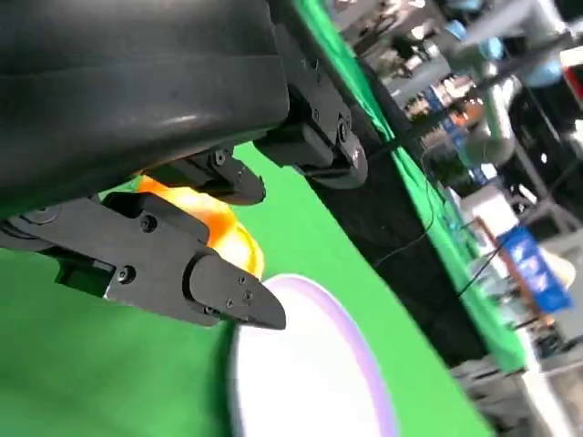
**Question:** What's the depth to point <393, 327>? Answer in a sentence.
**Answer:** The distance from the camera to point <393, 327> is 0.514 m.

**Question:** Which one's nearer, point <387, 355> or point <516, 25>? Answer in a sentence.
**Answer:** Weighing point <387, 355> against point <516, 25> for camera distance, the nearer is point <387, 355>.

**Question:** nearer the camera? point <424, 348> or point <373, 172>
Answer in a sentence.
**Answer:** When point <424, 348> and point <373, 172> are compared by distance to the camera, the closer is point <424, 348>.

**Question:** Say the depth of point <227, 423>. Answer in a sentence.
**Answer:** The range from the camera to point <227, 423> is 0.211 m.

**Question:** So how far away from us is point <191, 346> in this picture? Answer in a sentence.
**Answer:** Point <191, 346> lies at roughly 0.220 m from the camera.

